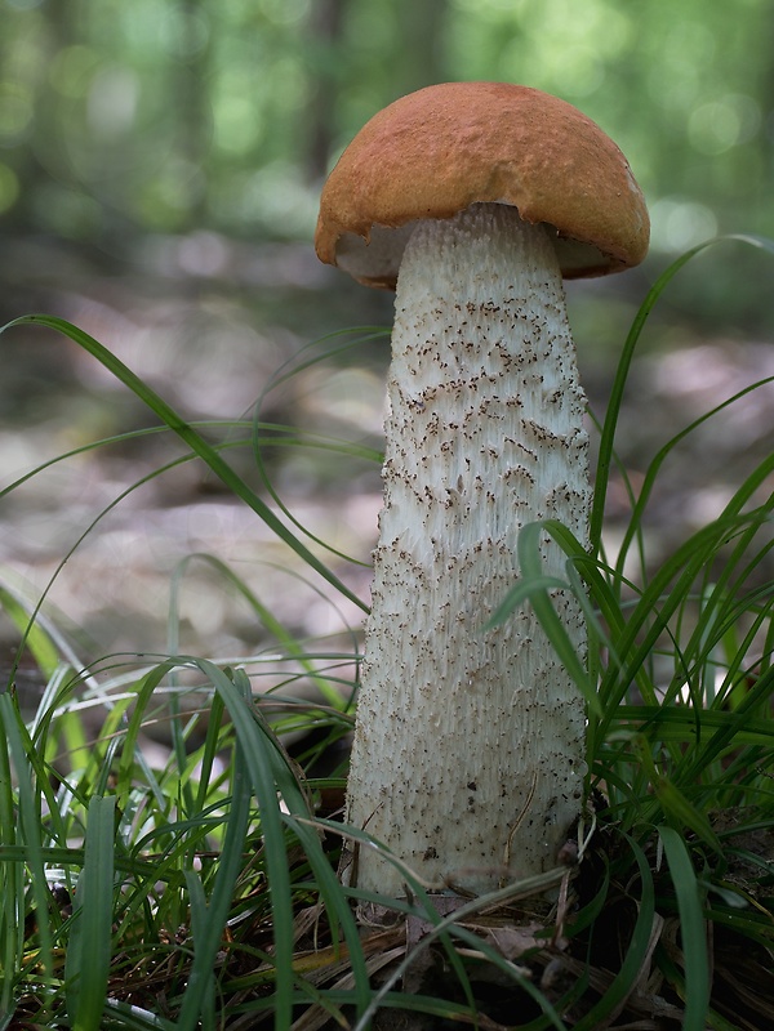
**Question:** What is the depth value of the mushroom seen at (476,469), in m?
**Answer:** 0.268 m.

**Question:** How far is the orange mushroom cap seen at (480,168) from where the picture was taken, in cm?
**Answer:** 25.3 cm.

